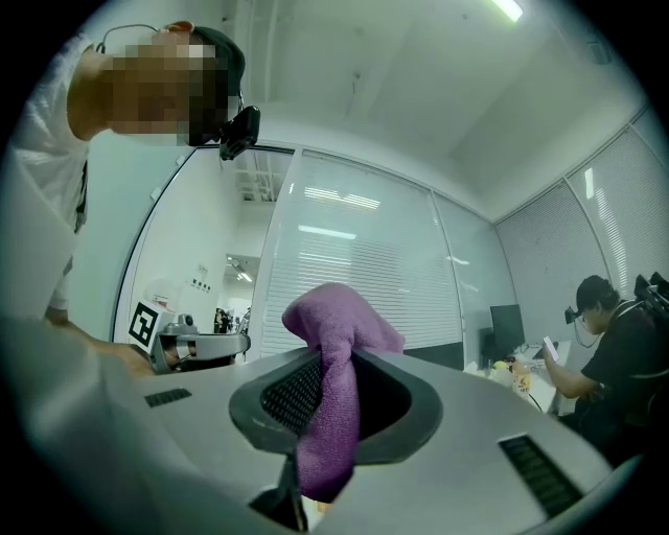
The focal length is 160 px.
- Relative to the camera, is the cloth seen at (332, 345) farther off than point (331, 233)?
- no
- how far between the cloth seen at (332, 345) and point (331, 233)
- around 85.2 cm
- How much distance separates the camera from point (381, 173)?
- around 128.7 cm
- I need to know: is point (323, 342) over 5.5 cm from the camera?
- yes
